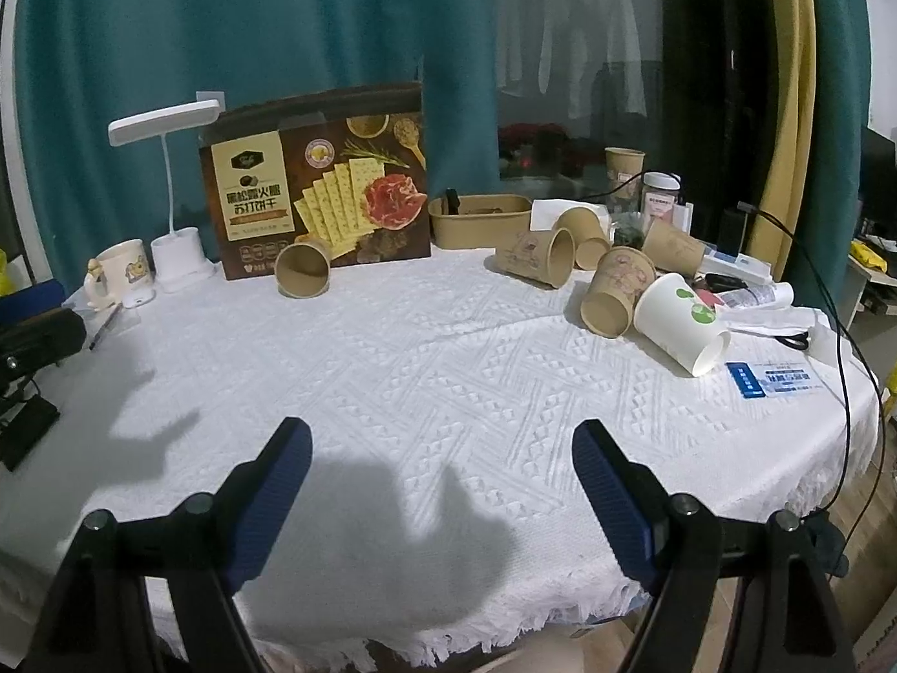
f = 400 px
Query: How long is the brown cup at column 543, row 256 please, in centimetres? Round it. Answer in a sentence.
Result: The maximum extent of the brown cup at column 543, row 256 is roughly 10 cm.
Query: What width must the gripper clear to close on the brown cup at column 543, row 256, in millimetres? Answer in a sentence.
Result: Side to side, the width of the brown cup at column 543, row 256 is about 58 mm.
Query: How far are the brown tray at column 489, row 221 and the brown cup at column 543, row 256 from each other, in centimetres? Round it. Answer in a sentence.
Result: The estimated distance from the brown cup at column 543, row 256 to the brown tray at column 489, row 221 is 16 cm.
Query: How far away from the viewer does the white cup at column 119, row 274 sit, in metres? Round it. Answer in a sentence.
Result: The z-distance from the camera to the white cup at column 119, row 274 is 0.50 m.
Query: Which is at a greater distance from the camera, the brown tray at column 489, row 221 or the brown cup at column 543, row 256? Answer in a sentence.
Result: As for the brown tray at column 489, row 221 and the brown cup at column 543, row 256, the farther away is the brown tray.
